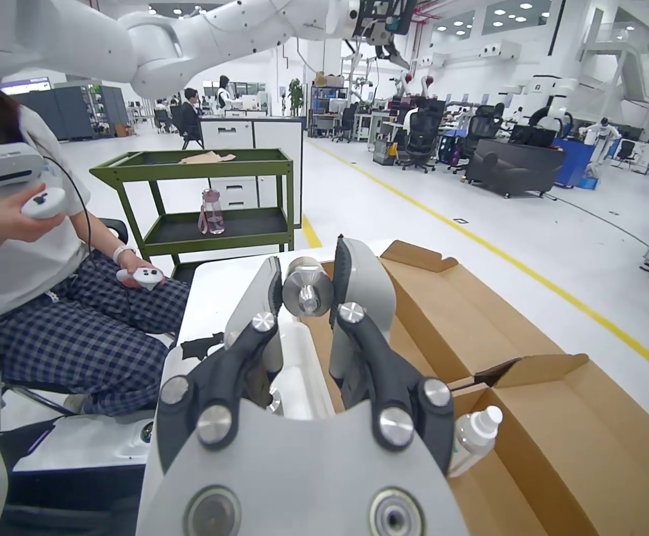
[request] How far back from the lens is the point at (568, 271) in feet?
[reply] Approximately 5.6 ft
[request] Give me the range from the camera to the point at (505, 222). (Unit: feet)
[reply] Approximately 8.1 ft
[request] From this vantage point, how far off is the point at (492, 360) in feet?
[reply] Approximately 1.2 ft
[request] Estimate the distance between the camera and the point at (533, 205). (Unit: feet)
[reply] Approximately 10.0 ft
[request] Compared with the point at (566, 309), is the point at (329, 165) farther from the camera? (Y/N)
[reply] Y
